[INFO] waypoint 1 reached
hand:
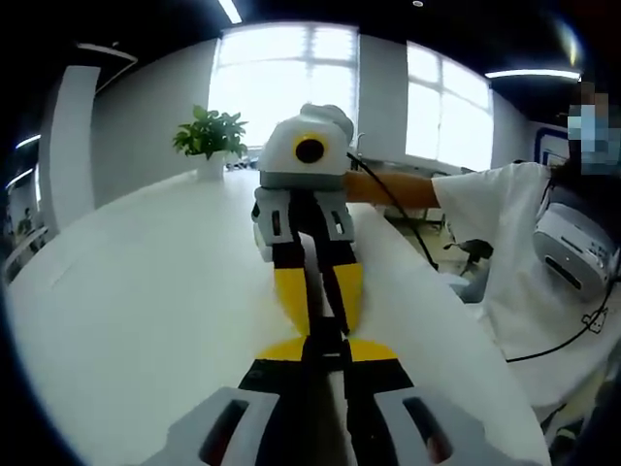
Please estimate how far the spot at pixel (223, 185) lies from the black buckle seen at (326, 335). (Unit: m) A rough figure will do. 0.65 m
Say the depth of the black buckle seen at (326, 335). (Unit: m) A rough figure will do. 0.13 m
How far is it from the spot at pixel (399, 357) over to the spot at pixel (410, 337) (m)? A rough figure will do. 0.02 m
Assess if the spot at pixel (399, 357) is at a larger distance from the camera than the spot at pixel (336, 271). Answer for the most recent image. nope
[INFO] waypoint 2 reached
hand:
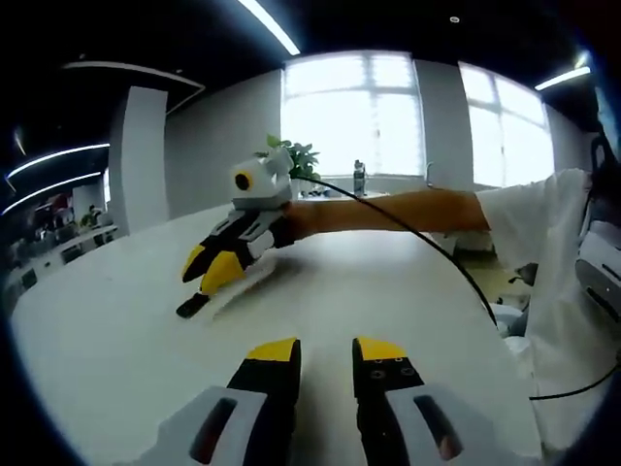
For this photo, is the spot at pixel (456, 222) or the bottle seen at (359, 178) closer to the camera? the spot at pixel (456, 222)
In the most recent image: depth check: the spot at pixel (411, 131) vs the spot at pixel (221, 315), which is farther the spot at pixel (411, 131)
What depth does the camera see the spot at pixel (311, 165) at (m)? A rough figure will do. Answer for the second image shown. 1.02 m
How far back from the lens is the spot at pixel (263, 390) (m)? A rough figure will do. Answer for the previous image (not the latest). 0.06 m
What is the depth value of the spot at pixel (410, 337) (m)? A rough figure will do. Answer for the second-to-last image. 0.13 m
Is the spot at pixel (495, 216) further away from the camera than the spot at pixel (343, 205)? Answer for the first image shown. yep
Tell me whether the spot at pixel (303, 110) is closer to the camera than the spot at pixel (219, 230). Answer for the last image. nope
